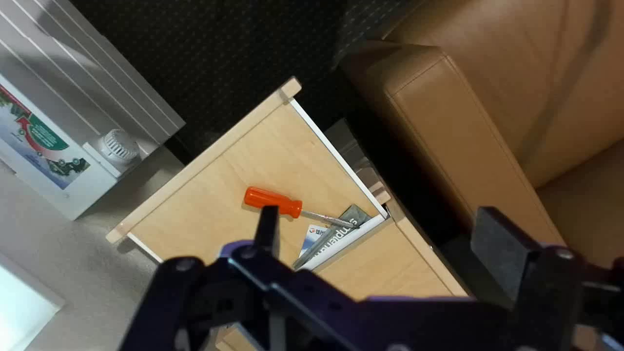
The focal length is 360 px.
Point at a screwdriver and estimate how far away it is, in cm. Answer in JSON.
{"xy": [261, 198], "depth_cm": 52.9}
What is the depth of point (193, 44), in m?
1.146
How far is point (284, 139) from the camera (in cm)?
52.6
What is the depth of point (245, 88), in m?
1.208
